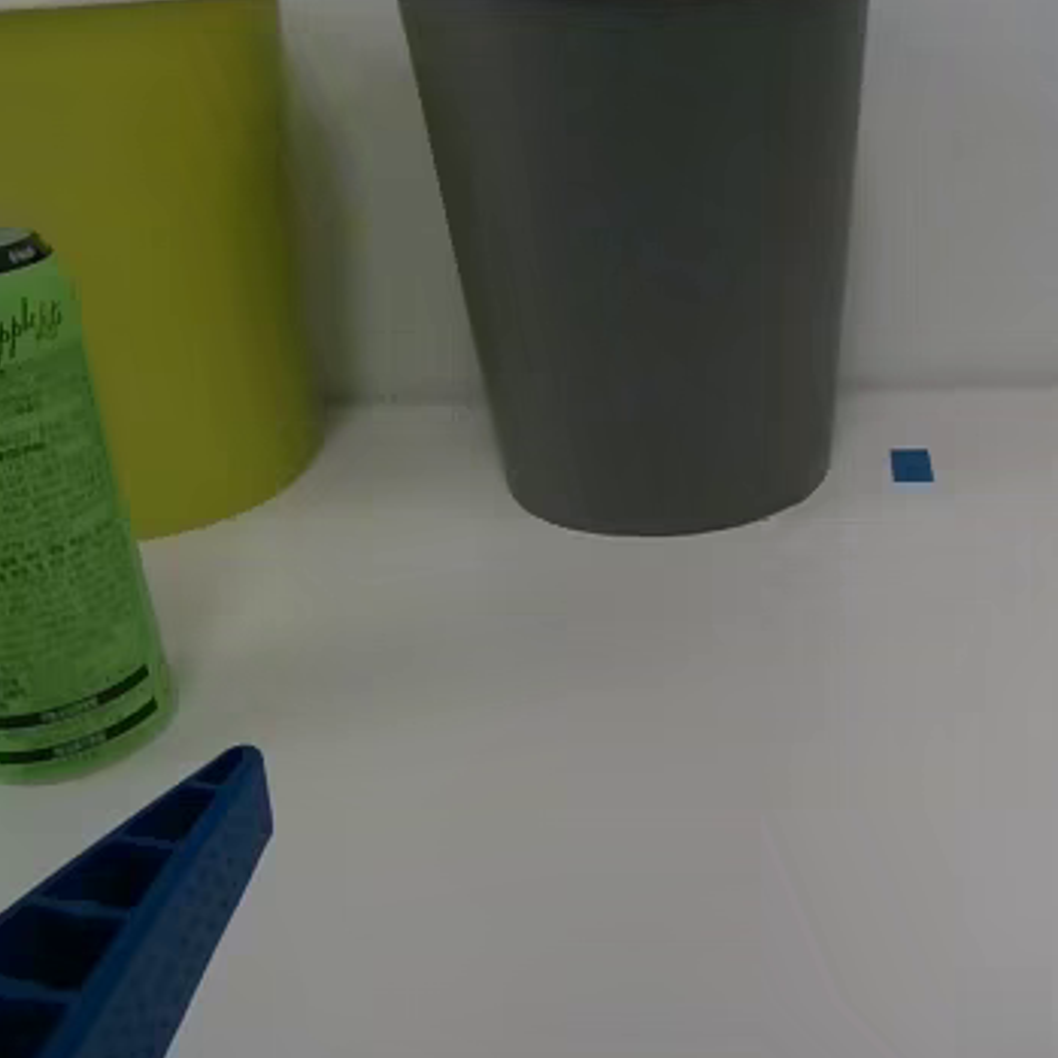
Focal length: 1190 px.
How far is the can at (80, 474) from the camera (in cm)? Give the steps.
Physical size ≈ 14.5 cm
Endpoints: (80, 310), (80, 771)
Apparent size = 771 − 310 = 461 px
Depth = focal length × physical size / apparent size = 1190 × 14.5 / 461 = 37.4 cm
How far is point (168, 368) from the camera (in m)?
0.516
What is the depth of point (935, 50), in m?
0.610
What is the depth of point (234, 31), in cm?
49.2
